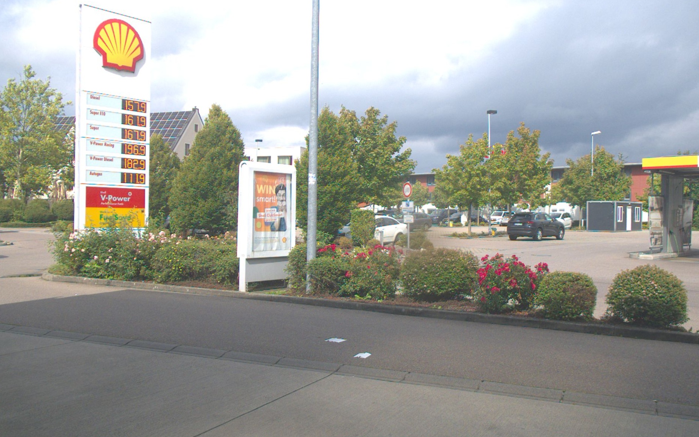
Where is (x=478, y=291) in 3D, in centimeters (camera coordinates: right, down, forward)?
(208, 112, 977)

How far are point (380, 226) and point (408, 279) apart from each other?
62.2 feet

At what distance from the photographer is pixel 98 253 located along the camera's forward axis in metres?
14.7

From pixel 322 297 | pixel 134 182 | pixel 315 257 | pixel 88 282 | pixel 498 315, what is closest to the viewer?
pixel 498 315

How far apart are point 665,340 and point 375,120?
86.3ft

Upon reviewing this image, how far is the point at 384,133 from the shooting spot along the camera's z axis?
31593mm

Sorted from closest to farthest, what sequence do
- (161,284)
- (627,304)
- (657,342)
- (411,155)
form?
1. (657,342)
2. (627,304)
3. (161,284)
4. (411,155)

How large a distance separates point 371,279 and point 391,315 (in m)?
1.34

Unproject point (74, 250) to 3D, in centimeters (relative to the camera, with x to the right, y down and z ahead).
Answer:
(-659, 74, 1459)

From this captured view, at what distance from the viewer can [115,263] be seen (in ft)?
46.6

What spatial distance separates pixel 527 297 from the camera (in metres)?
9.59

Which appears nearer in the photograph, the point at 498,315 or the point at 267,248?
the point at 498,315

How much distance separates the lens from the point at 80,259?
14.9 m

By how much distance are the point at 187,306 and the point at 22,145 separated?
58.8m

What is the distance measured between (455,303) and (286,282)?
539cm

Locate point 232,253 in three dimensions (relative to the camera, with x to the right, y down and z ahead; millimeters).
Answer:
(-2728, 780, 14232)

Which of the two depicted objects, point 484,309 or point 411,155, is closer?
point 484,309

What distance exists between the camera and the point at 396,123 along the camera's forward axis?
105 ft

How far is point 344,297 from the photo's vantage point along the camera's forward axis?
38.0ft

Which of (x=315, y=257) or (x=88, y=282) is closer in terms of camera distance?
(x=315, y=257)

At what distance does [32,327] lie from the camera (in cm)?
876

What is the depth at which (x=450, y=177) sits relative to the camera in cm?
4015

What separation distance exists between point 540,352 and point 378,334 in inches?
83.8
